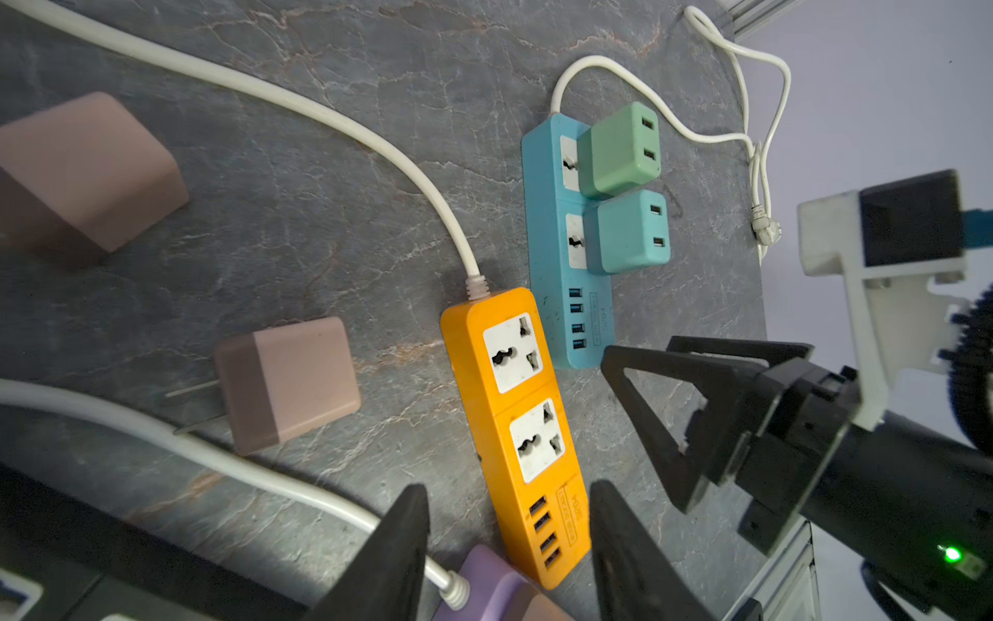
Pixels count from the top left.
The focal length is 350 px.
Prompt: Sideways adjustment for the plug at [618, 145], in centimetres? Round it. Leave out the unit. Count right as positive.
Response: +7

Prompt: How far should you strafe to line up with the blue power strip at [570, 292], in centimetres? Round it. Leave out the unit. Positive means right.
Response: +5

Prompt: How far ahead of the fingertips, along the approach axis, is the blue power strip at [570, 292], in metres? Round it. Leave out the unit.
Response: 0.15

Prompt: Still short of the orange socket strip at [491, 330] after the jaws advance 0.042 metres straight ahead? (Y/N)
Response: Y

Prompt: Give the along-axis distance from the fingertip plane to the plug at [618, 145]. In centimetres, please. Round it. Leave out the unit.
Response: 17

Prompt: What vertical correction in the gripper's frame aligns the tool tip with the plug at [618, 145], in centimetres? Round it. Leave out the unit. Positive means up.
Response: +7

